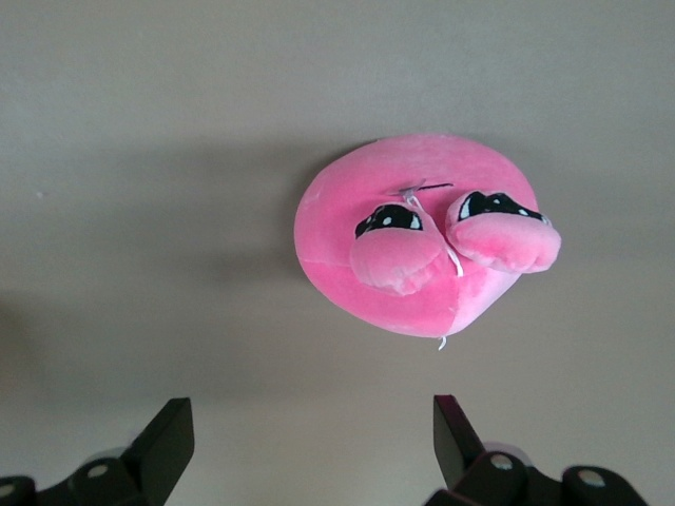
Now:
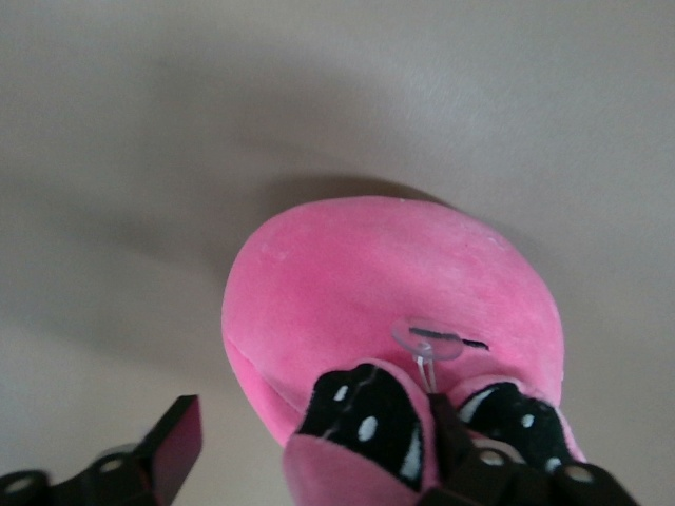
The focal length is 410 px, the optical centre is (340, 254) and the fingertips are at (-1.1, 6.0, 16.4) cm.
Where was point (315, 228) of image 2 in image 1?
[330, 172]
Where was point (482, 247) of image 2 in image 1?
[436, 141]
